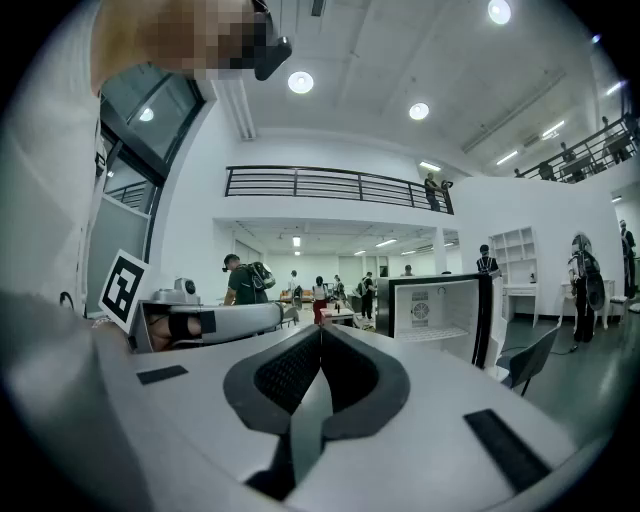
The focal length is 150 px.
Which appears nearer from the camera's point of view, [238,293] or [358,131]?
[238,293]

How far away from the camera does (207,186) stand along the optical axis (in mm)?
2398

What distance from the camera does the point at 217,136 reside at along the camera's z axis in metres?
2.313

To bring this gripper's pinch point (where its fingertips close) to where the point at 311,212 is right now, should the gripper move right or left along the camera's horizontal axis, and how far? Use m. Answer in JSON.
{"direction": "left", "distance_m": 0.191}

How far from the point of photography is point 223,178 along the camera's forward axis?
291.2cm

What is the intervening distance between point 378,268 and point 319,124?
4.929 metres

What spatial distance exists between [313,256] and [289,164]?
3109 millimetres

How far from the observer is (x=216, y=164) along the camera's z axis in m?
2.536

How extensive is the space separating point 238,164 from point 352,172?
278.2 centimetres

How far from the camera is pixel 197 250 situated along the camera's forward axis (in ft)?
7.453

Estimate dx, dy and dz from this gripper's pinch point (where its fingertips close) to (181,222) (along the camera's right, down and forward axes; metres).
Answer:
(-2.172, -0.496, 1.738)

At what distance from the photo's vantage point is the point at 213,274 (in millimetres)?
2777

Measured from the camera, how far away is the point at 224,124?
2415mm

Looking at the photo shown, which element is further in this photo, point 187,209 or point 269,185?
point 269,185

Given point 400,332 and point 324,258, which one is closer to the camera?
point 400,332

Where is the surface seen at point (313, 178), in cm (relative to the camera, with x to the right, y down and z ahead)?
(-17.7, -167.6, 329.9)

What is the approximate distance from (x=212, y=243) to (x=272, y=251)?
2511 millimetres

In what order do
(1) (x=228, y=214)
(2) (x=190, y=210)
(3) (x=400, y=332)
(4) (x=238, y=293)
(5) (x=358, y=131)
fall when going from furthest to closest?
(5) (x=358, y=131), (1) (x=228, y=214), (2) (x=190, y=210), (4) (x=238, y=293), (3) (x=400, y=332)

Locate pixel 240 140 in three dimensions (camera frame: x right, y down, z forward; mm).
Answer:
(-2154, -2951, 3230)

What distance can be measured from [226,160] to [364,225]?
3690mm

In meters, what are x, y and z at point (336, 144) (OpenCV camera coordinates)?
(0.404, -2.808, 3.503)

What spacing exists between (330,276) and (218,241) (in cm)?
368.2

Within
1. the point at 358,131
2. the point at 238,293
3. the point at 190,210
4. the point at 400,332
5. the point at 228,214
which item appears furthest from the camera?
the point at 358,131

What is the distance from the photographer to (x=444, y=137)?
10.089 ft

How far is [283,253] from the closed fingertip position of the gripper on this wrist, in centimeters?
530.5

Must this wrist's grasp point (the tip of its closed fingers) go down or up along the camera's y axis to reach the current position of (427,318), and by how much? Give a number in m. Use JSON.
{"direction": "down", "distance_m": 0.304}

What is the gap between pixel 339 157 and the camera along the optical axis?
344.3 centimetres
